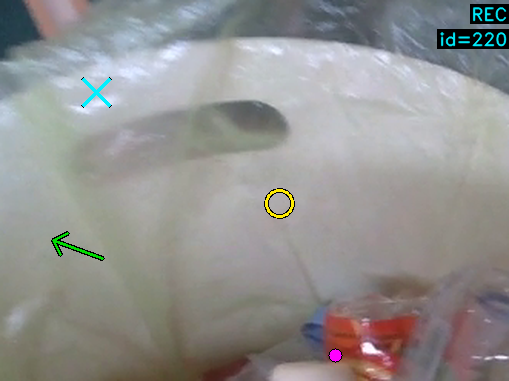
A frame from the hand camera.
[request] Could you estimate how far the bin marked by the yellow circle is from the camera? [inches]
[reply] Approx. 11.5in
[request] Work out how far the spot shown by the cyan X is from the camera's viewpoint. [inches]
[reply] Approx. 9.2in
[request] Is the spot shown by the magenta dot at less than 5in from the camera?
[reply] No
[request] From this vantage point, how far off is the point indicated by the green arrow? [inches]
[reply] Approx. 10.5in
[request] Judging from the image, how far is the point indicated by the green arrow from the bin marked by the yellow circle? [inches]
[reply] Approx. 4.0in
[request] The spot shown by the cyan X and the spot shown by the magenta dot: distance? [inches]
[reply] Approx. 5.3in
